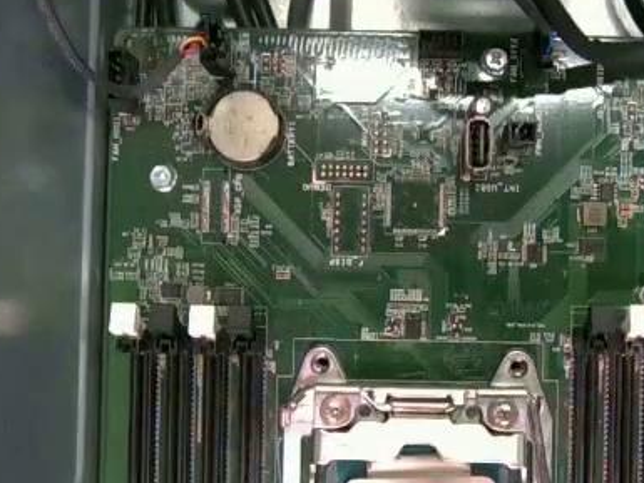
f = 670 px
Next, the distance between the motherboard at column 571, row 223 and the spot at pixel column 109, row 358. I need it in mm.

137mm

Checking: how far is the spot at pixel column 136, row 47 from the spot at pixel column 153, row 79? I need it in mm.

19mm

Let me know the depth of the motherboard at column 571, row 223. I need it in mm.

184mm

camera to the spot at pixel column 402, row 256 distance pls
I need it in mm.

189mm

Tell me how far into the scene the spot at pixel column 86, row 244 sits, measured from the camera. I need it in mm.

192mm

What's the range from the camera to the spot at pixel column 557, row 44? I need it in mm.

188mm

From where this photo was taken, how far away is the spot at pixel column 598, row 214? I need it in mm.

182mm

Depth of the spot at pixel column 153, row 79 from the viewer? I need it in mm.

189mm

